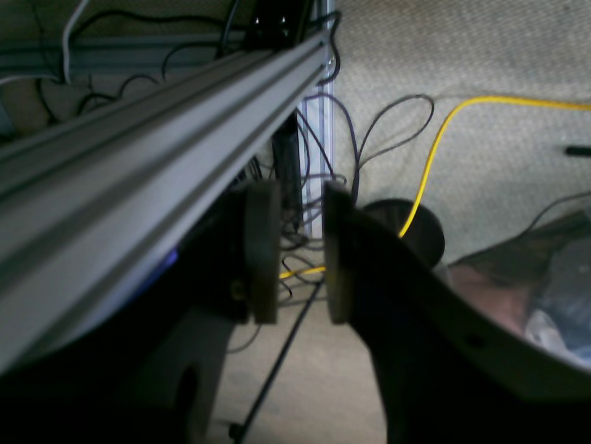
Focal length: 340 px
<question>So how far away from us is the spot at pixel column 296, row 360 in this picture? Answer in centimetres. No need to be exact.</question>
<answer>approx. 112 centimetres</answer>
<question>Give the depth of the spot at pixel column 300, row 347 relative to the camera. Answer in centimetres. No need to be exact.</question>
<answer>approx. 107 centimetres</answer>
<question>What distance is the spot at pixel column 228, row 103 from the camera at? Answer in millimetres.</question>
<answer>approx. 225 millimetres</answer>
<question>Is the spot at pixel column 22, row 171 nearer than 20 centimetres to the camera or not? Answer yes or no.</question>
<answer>yes</answer>
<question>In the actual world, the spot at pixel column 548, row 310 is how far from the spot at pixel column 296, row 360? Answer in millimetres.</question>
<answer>approx. 769 millimetres</answer>
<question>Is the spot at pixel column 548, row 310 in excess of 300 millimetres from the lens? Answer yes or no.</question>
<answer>yes</answer>
